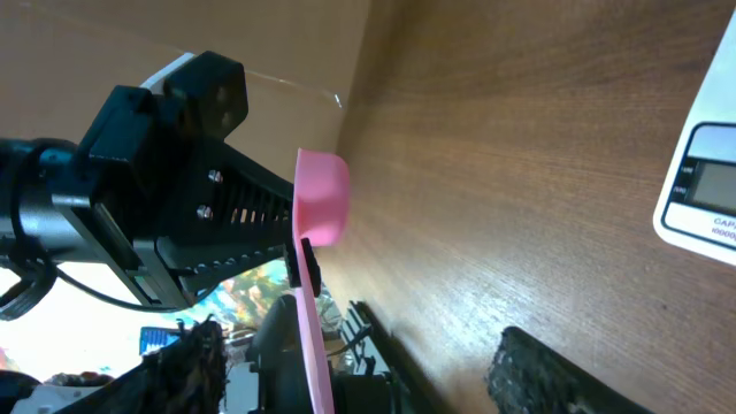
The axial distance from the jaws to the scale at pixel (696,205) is 9.8 cm.
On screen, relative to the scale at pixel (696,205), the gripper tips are lower.
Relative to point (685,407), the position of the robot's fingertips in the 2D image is higher.
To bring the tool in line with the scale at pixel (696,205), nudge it right.
